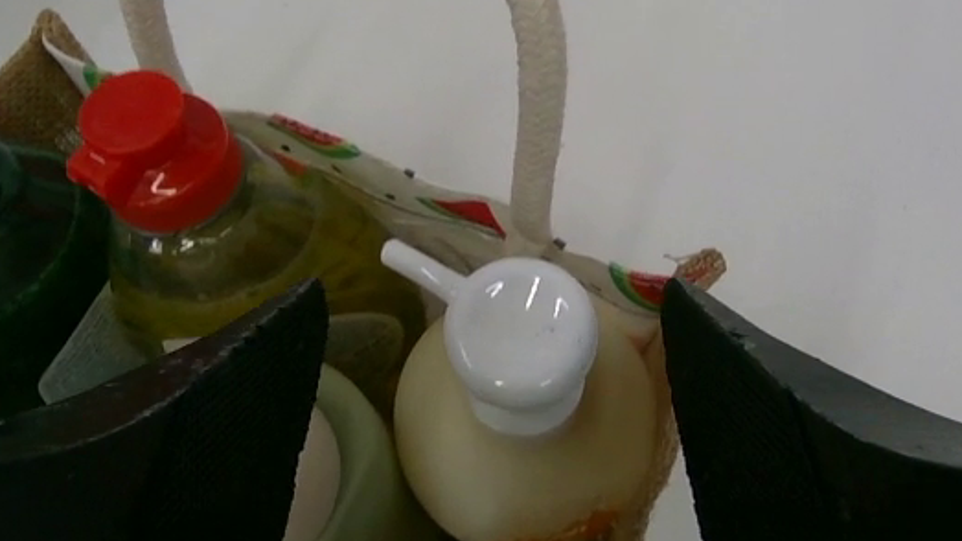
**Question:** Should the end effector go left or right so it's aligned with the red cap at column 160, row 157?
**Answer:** Looks like left.

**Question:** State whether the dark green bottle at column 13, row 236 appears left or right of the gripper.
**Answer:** I'd say left.

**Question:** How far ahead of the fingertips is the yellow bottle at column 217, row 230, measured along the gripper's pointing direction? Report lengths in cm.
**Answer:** Roughly 1.6 centimetres.

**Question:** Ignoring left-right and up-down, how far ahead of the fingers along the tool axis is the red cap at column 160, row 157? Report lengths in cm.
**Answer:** About 1.8 centimetres, forward only.

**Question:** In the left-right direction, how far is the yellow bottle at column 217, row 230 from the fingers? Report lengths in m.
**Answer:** I'd say 0.060 metres left.

